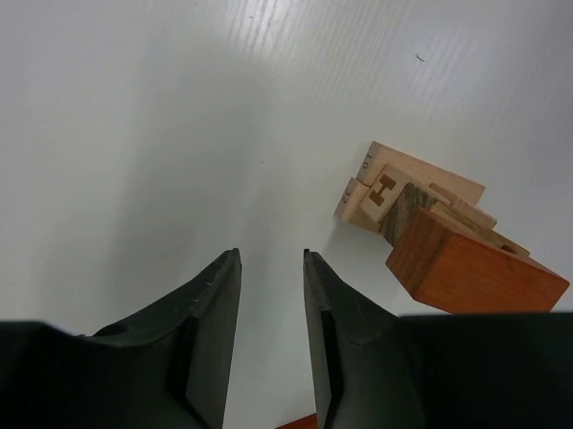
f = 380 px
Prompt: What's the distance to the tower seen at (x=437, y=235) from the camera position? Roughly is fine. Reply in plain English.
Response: Around 0.14 m.

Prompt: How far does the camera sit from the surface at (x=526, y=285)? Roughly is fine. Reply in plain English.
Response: 0.14 m.

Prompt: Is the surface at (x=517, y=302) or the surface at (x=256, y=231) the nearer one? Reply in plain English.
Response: the surface at (x=517, y=302)

